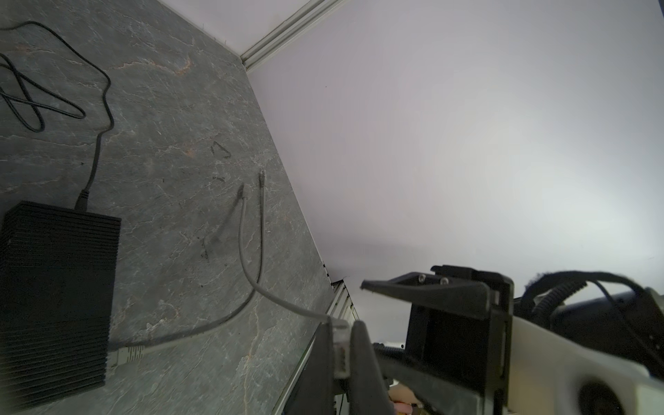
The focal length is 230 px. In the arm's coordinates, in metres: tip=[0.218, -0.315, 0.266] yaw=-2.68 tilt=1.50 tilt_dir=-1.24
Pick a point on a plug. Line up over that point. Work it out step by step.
Plug: at (341, 345)
Spot straight below the gripper: below the picture
Offset right in the picture ≈ -0.011 m
Offset up in the picture ≈ -0.008 m (measured parallel to the ground, though from here the point appears above the landing spot)
Picture right, in the arm's axes = (cos(yaw), sin(yaw)) = (cos(-2.68), sin(-2.68)) = (-0.895, -0.445)
Picture up, in the arm's axes = (-sin(yaw), cos(yaw)) = (0.445, -0.895)
Move = offset right · picture right + offset up · picture up = -0.011 · (-0.895, -0.445) + (-0.008) · (0.445, -0.895) = (0.006, 0.012) m
Target = tip + move = (0.218, -0.315) + (0.006, 0.012) = (0.224, -0.303) m
Length of the move = √(0.006² + 0.012²) = 0.013 m
Lined up to begin with (within 0.02 m)? 0.013 < 0.02, so yes
